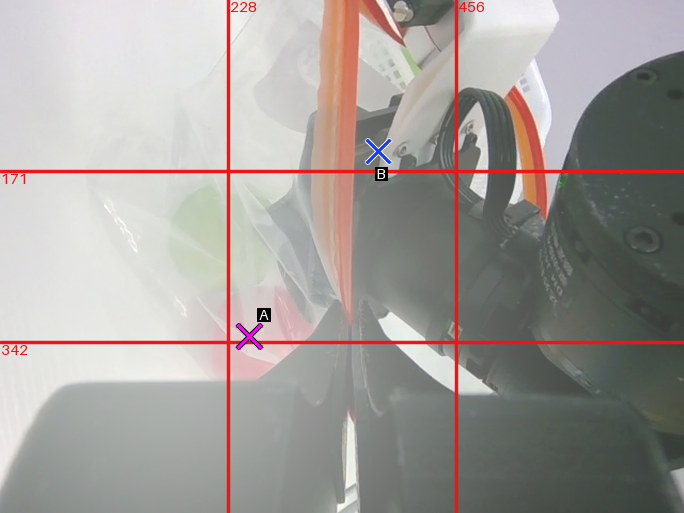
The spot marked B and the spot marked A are 20.4 cm apart.
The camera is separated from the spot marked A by 30.2 cm.
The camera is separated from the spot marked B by 14.0 cm.
